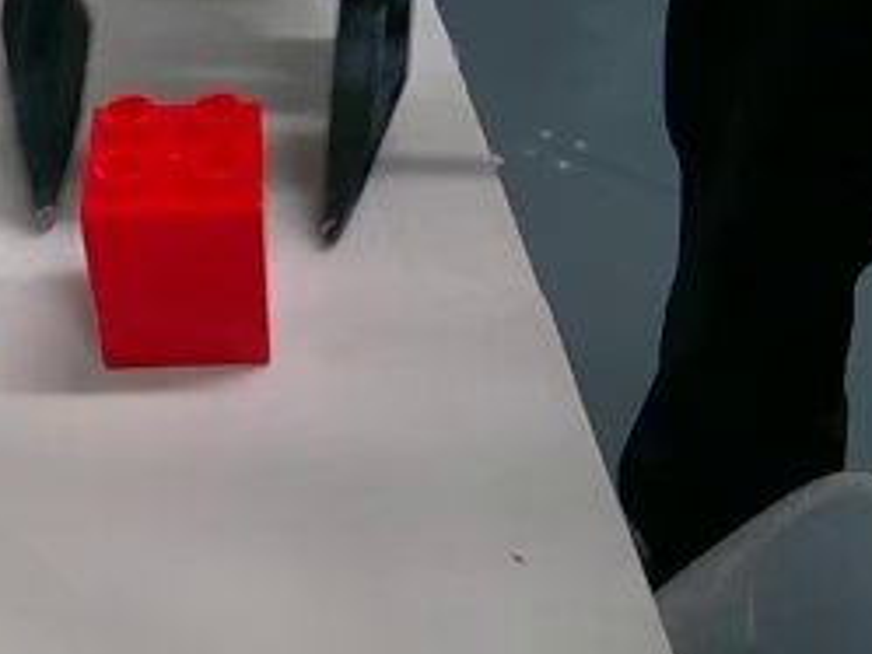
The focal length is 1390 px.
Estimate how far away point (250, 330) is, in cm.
23.7
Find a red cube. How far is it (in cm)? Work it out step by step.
Pixel: (173, 229)
Edge pixels: (171, 101), (178, 363)
Size in pixels = √((178 - 171)² + (363 - 101)²) = 262 px
Physical size ≈ 4.5 cm
Depth = focal length × physical size / size in pixels = 1390 × 4.5 / 262 = 23.9 cm
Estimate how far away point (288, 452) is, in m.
0.228
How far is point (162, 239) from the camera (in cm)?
22.3
